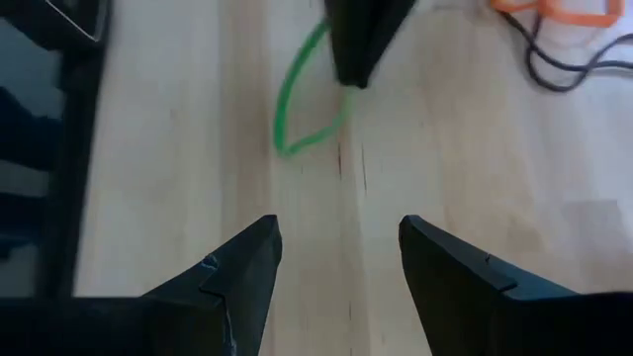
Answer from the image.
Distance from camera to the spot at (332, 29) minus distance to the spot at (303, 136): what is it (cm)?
-4.5 centimeters
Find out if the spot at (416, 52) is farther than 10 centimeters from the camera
yes
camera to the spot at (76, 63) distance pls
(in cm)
18.5 centimeters
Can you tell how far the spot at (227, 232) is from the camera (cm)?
16.3 centimeters
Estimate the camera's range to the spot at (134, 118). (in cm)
17.9 centimeters
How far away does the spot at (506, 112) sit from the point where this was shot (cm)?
17.9 centimeters
